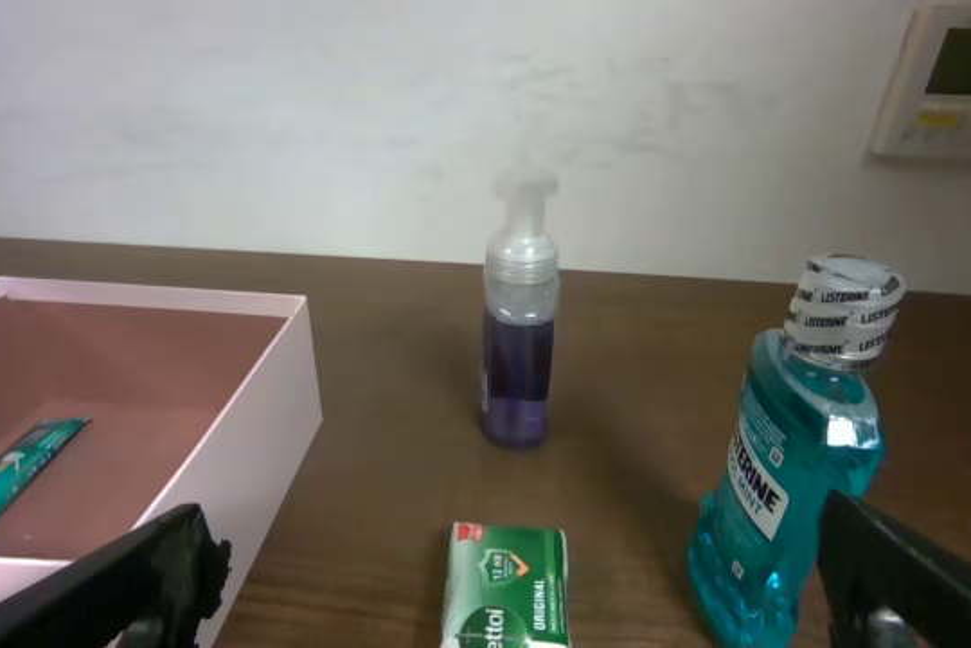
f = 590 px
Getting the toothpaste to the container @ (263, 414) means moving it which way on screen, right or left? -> right
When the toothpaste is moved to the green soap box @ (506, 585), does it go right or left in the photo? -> right
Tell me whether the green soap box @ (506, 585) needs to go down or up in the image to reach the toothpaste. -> up
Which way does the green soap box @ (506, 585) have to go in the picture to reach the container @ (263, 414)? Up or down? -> up
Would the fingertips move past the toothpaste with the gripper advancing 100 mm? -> no
